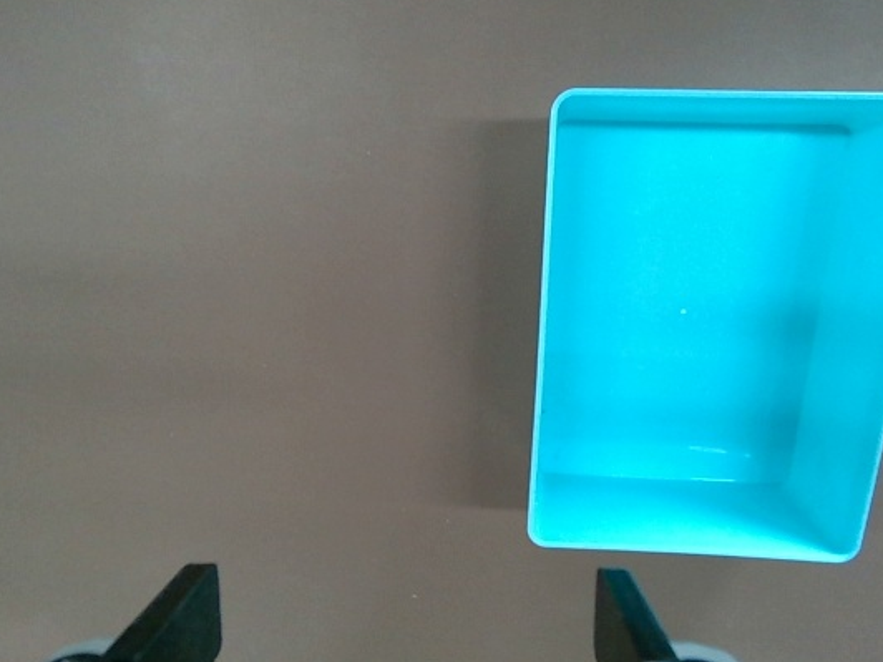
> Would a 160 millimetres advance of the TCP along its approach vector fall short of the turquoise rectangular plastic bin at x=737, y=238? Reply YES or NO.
YES.
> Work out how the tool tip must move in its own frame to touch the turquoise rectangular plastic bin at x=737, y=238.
Go 236 millimetres to the right, 107 millimetres up and 352 millimetres forward.
